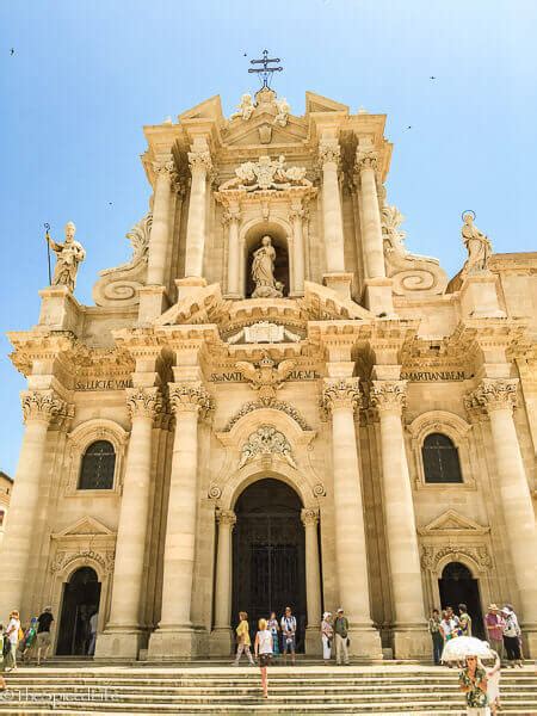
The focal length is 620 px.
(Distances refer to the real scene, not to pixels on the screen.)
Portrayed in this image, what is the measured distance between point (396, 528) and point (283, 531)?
4.38 m

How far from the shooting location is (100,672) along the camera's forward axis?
13.9 meters

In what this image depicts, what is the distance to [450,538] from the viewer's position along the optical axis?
19266mm

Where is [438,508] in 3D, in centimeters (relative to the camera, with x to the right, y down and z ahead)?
(536, 476, 1969)

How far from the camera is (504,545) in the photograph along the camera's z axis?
18766 millimetres

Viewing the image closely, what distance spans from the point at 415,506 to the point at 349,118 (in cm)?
1536

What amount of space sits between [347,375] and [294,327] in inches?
120

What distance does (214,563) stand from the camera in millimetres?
19297

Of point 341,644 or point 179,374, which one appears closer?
point 341,644

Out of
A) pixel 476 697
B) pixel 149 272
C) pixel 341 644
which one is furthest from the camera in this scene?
pixel 149 272

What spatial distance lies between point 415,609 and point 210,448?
7881 millimetres

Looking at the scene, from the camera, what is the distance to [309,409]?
68.4 ft

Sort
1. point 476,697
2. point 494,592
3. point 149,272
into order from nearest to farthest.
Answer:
point 476,697 → point 494,592 → point 149,272

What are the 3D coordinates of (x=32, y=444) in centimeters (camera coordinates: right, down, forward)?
(-754, 277, 1998)

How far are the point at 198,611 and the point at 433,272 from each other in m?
14.4

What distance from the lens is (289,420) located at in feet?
67.3

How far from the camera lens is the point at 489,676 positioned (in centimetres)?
818

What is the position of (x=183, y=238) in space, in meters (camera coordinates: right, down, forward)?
(-3.43, -4.83, 25.16)

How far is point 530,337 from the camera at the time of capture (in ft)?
71.9

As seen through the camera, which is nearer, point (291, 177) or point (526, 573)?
point (526, 573)

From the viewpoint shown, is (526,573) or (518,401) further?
(518,401)

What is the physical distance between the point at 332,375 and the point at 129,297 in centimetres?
891

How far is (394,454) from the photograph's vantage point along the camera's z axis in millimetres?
18750
